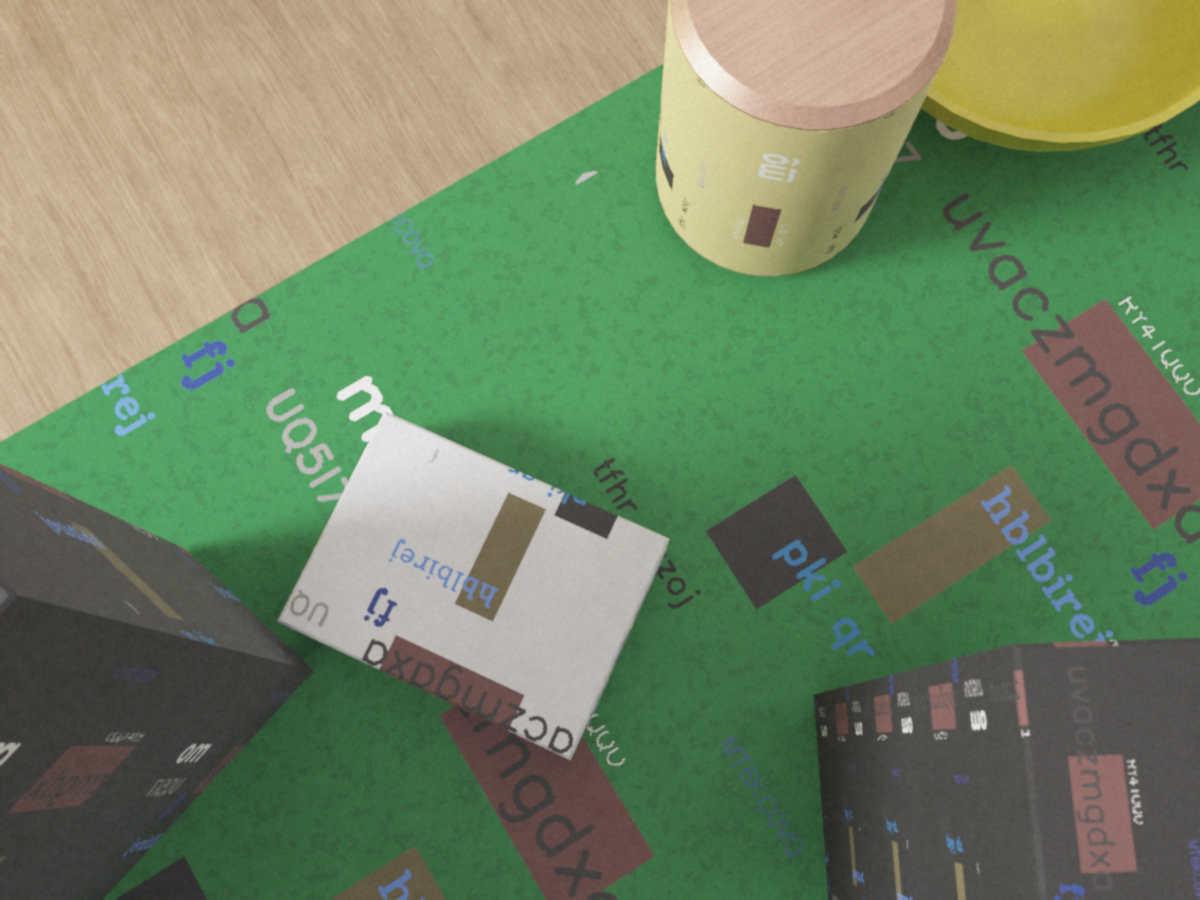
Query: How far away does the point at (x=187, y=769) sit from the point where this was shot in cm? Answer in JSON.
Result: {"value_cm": 35}
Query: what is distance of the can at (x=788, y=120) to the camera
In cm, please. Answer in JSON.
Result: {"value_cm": 32}
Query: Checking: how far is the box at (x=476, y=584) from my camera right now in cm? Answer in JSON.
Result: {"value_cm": 37}
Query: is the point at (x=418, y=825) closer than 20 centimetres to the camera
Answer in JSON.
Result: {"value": false}
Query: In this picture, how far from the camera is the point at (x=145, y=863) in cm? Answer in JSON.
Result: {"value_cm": 38}
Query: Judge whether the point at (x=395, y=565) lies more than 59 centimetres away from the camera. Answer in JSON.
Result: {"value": false}
